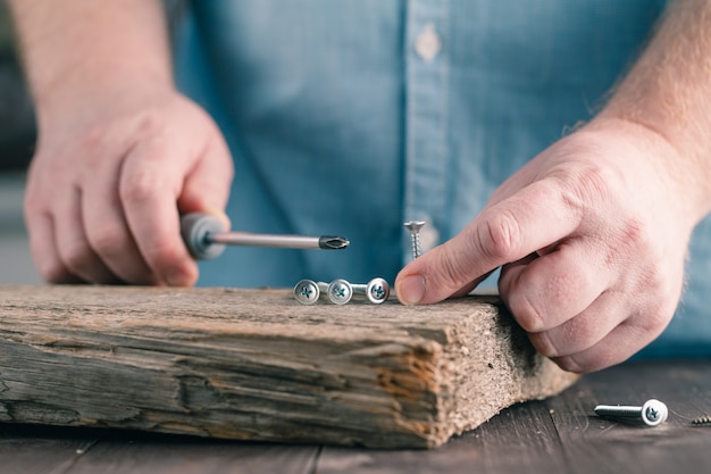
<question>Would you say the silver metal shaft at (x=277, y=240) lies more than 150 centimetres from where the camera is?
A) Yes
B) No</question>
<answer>B)</answer>
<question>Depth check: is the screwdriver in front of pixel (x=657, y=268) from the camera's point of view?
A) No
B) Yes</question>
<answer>A)</answer>
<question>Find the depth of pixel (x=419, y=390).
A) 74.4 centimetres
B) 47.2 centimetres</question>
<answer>B)</answer>
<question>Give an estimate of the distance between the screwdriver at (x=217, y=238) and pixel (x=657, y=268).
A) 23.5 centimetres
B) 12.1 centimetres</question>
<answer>A)</answer>
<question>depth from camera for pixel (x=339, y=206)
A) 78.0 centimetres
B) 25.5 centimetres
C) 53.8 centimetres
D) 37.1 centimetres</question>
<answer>A)</answer>
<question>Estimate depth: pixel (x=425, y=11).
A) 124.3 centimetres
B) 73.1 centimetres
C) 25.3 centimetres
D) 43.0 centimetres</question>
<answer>B)</answer>
